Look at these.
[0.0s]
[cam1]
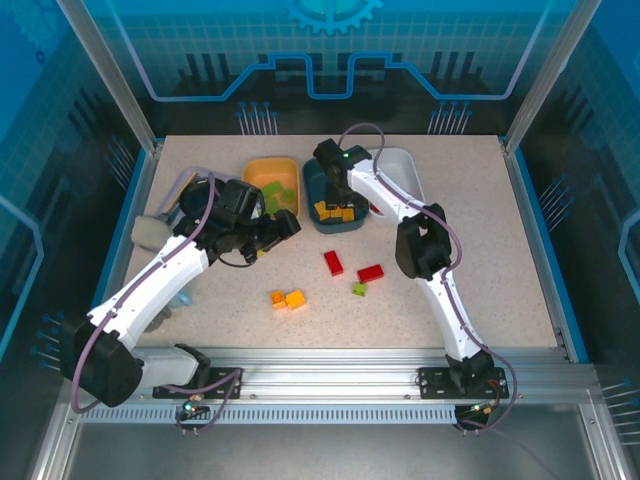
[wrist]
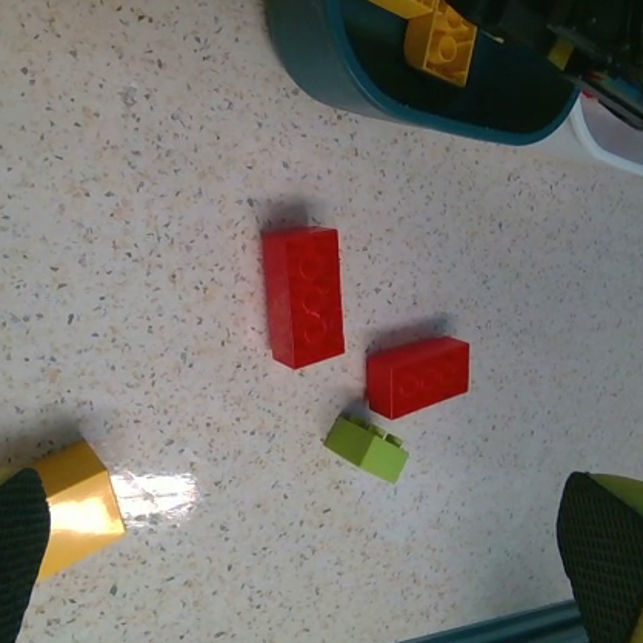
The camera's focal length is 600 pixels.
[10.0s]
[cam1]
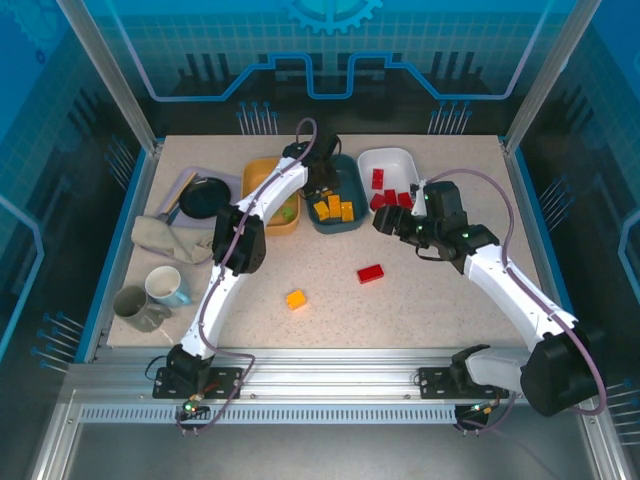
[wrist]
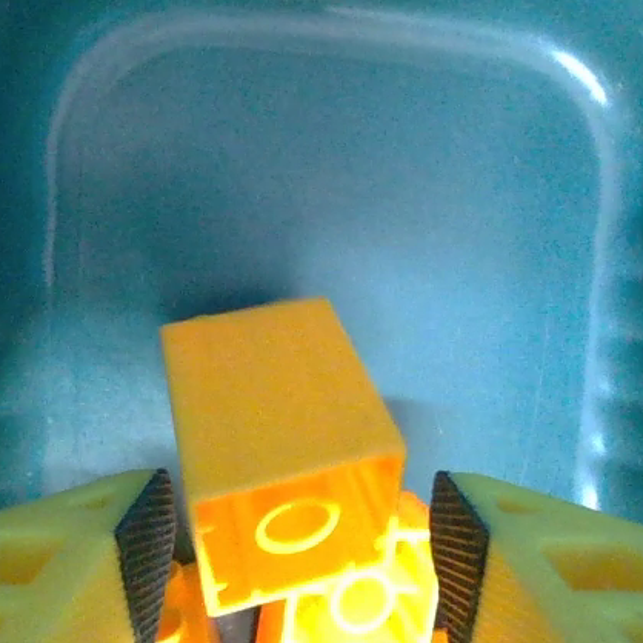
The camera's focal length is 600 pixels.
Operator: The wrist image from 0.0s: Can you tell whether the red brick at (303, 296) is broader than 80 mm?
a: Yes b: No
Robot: b
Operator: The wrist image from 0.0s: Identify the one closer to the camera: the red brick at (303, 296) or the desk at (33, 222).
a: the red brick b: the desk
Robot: b
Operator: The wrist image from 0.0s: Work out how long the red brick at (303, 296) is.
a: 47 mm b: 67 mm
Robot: b
